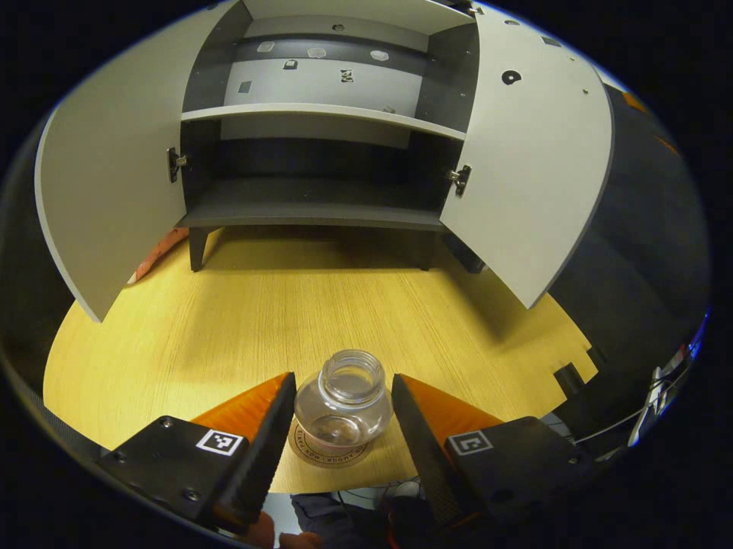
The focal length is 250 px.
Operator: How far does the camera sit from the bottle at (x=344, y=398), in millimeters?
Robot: 106
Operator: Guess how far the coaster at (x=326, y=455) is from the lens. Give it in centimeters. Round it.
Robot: 17
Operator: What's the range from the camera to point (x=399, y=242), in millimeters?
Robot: 524
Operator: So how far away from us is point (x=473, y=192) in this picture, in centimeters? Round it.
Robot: 31
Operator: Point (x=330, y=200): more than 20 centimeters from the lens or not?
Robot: yes
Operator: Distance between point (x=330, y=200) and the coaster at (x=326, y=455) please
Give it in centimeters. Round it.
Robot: 40
